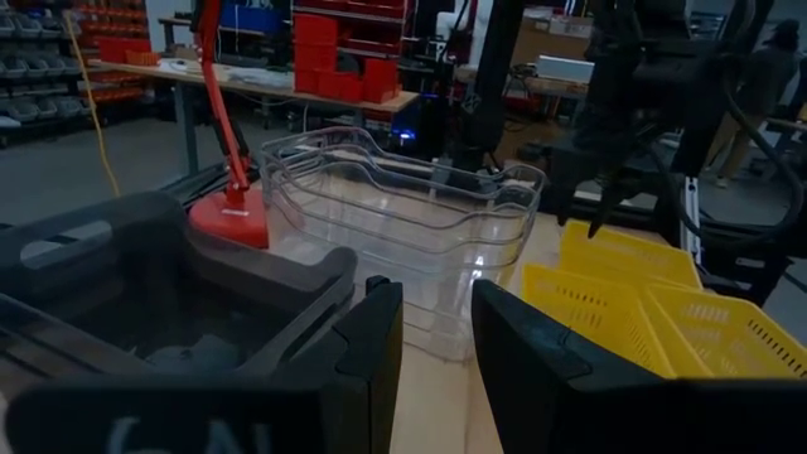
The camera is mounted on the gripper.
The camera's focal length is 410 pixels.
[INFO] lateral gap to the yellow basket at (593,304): 187 millimetres to the right
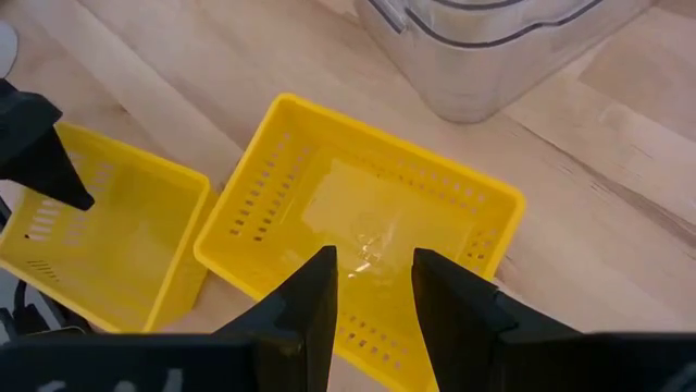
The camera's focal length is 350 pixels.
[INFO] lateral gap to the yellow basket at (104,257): 214 millimetres to the left
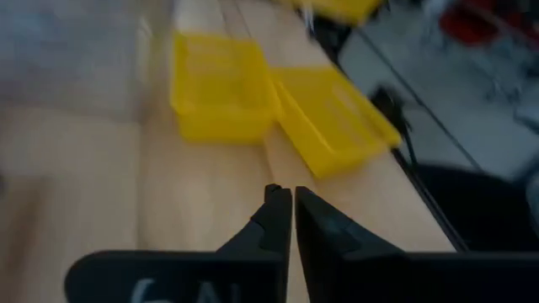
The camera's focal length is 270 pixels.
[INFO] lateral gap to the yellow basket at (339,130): 89 millimetres to the right
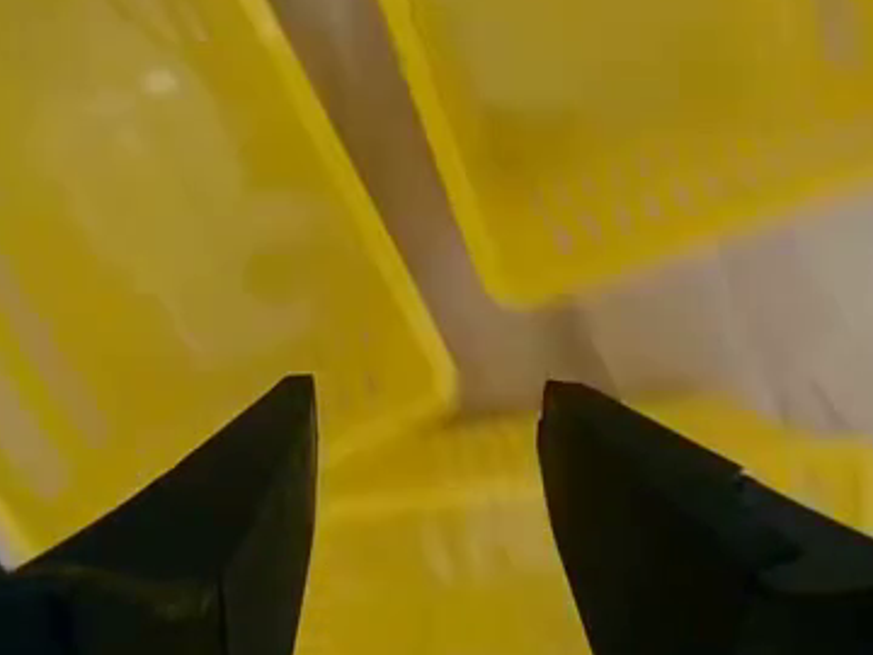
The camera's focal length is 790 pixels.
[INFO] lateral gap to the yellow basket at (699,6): 77 millimetres to the right
